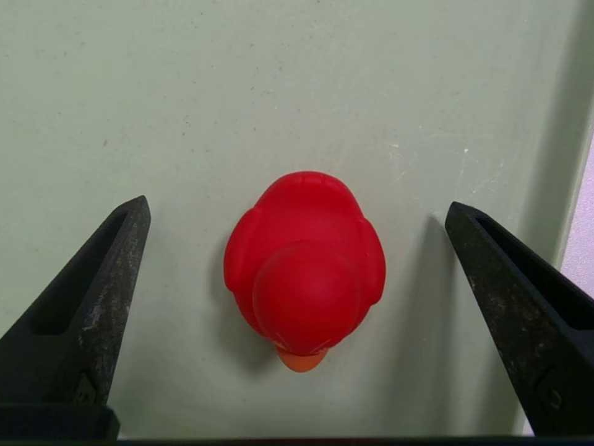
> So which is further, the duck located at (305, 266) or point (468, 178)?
point (468, 178)
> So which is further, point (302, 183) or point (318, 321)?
point (302, 183)
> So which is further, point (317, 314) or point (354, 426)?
point (354, 426)
